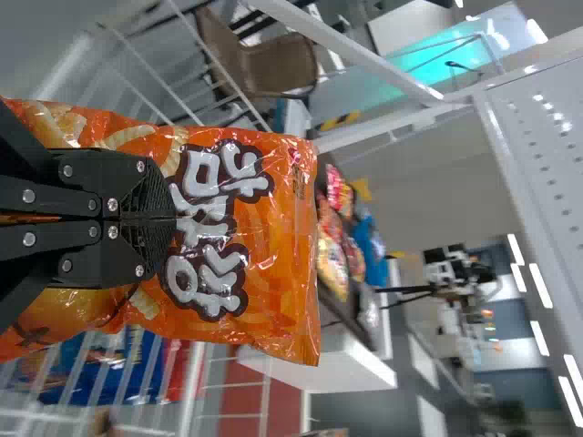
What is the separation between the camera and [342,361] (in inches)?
69.10

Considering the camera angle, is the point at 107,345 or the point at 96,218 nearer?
the point at 96,218

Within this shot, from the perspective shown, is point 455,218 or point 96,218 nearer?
point 96,218

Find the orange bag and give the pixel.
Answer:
(265, 301)

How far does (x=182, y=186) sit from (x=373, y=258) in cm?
156.7

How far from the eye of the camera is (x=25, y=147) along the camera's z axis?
9.9 centimetres

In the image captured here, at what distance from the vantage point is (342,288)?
1253mm

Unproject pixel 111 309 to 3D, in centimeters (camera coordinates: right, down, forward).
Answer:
(-8.9, 4.6, 17.3)

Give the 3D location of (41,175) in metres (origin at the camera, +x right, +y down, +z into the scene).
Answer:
(-0.075, -0.012, 0.105)

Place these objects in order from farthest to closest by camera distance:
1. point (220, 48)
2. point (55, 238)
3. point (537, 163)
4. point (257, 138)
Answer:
1. point (220, 48)
2. point (537, 163)
3. point (257, 138)
4. point (55, 238)

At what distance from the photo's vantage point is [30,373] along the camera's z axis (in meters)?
0.350

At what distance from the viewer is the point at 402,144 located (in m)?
1.876

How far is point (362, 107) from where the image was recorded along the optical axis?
7.544ft

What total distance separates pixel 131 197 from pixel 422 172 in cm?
184.0

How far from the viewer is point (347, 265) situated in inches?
52.27

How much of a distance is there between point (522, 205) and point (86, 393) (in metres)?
0.442

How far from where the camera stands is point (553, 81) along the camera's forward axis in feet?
1.178

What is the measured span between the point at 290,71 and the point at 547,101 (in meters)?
1.746
